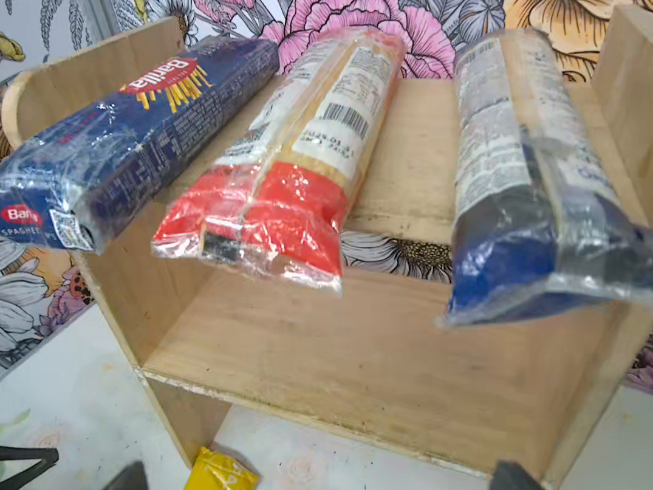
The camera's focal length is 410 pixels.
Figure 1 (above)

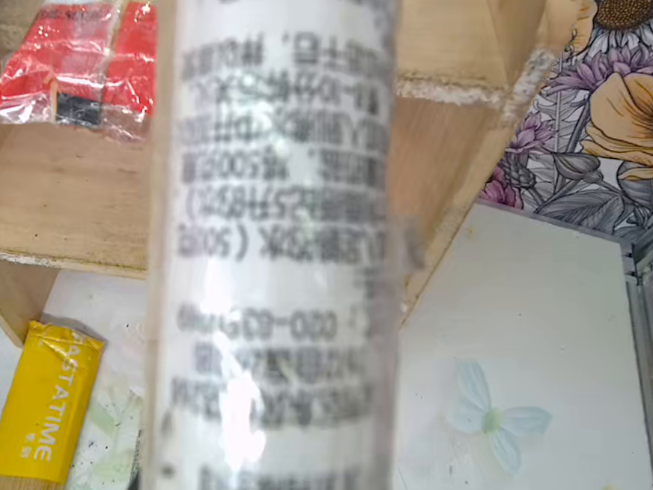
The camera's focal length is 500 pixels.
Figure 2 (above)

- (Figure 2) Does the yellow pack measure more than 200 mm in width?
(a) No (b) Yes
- (a)
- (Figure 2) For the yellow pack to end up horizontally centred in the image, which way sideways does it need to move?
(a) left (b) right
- (b)
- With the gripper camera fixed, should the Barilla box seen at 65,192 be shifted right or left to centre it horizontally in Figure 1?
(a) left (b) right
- (b)
